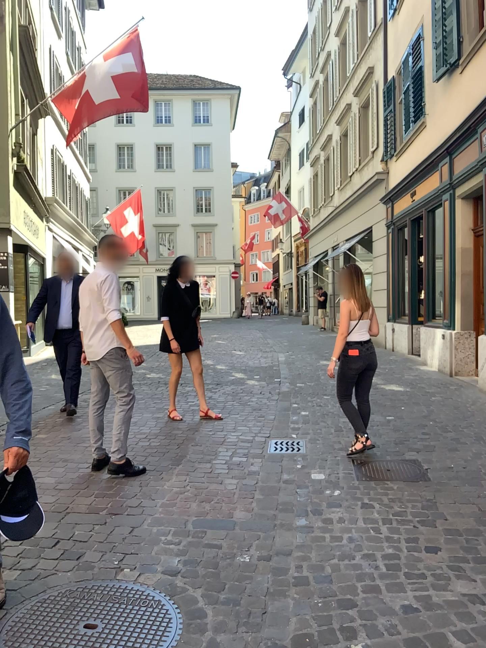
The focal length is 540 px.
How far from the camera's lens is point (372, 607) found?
228 cm

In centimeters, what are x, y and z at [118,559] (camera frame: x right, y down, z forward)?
(-62, 118, 271)

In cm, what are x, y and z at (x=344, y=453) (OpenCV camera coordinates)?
(83, 108, 447)

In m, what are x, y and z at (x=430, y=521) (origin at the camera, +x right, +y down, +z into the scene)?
(1.06, 1.14, 3.10)

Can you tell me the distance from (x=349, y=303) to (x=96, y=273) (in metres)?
1.99

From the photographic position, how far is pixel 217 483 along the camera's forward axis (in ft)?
12.4

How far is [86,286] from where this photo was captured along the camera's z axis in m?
3.91

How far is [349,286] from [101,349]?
199 centimetres

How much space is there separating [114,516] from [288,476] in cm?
130

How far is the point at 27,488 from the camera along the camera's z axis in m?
1.84

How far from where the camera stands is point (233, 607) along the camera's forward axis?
2.31 meters

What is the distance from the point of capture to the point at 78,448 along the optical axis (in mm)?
4602

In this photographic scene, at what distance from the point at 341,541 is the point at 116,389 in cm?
195

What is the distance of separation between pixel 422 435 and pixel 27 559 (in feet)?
11.0

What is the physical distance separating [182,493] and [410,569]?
157 cm

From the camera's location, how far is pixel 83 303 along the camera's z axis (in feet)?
13.0

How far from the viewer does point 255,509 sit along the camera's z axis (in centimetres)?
335

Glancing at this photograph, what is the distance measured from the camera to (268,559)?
2.72 metres
